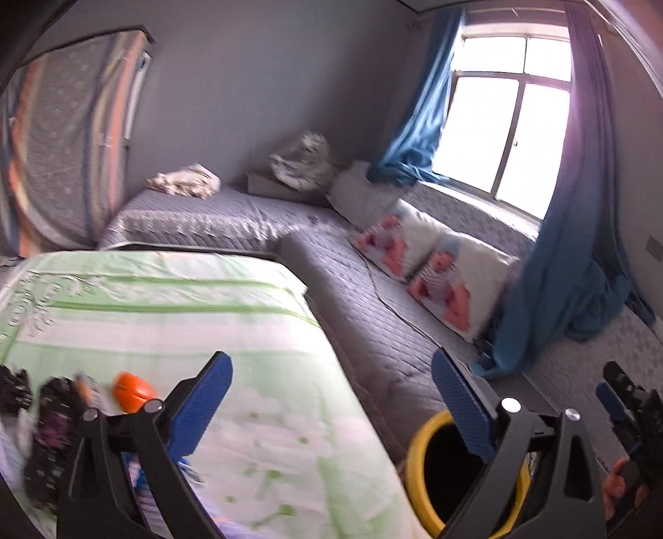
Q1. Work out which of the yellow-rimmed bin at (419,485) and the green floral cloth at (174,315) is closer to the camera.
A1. the yellow-rimmed bin

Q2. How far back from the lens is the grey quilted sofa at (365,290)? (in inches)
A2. 37.1 inches

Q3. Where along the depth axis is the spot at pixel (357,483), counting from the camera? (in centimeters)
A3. 21.8 centimeters

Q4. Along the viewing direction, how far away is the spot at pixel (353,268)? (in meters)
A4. 1.105 meters

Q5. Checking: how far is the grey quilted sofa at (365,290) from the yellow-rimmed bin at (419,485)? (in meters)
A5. 0.745 meters

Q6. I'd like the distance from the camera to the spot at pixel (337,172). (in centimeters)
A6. 212.0 centimeters

